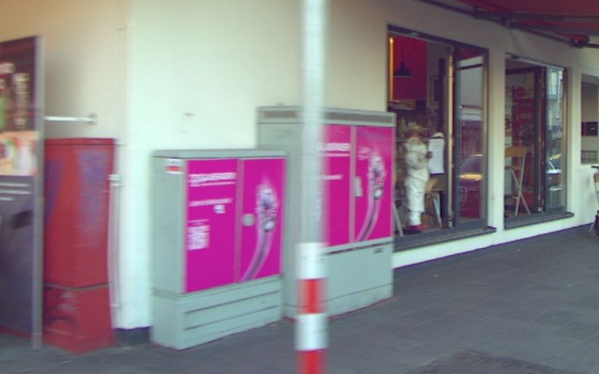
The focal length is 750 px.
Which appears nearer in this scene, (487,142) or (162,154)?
(162,154)

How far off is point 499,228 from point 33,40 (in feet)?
22.2

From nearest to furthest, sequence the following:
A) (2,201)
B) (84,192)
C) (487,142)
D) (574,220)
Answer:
(84,192) → (2,201) → (487,142) → (574,220)

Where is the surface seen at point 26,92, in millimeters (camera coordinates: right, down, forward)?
(-2285, -766, 6268)

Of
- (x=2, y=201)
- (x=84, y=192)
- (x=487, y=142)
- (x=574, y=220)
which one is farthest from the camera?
(x=574, y=220)

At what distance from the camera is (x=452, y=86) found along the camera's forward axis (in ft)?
30.3

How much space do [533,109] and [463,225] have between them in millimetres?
3595

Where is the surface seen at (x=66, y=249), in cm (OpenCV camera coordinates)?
(-165, 43, 535)

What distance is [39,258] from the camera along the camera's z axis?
5541 millimetres

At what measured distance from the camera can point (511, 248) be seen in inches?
411

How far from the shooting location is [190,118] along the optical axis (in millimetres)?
5819

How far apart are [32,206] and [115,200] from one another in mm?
597

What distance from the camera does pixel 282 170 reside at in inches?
239

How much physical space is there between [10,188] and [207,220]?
149 centimetres

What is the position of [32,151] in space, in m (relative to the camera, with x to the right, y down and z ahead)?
(-1.92, -0.25, 5.40)

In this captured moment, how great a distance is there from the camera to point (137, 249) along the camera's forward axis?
18.0 feet

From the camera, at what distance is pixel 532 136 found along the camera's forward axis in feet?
39.9

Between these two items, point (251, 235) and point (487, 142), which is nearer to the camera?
point (251, 235)

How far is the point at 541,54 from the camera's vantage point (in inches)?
440

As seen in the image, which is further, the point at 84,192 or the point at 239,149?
the point at 239,149

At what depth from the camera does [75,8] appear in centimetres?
575

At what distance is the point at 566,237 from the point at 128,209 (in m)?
8.43

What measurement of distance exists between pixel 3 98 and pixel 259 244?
222cm
